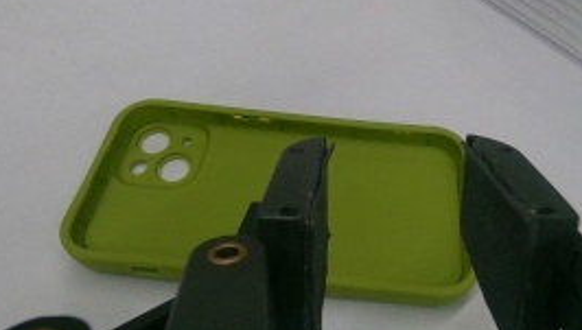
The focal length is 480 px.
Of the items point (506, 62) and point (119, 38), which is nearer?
point (506, 62)

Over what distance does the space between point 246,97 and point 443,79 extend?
9.9 cm

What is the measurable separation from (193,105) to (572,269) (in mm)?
177

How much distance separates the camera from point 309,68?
9.50 inches

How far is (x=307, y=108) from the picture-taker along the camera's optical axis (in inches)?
8.91

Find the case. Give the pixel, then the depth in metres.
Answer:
(213,204), 0.197 metres

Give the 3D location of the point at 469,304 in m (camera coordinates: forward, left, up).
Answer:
(0.167, -0.065, -0.051)

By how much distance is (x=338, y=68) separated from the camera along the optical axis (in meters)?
0.240

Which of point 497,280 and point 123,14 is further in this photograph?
point 123,14

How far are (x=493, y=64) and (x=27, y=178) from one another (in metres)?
0.224

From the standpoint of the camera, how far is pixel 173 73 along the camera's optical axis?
24.5cm

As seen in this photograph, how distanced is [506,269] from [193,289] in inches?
2.06

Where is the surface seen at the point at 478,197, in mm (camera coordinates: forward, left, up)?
(91, -37, -7)

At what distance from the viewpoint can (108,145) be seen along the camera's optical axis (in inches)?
8.07

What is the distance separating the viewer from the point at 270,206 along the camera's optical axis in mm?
82

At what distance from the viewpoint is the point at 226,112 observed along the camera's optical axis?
0.215 metres

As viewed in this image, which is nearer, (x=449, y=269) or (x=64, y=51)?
(x=449, y=269)

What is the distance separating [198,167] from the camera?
0.208 meters
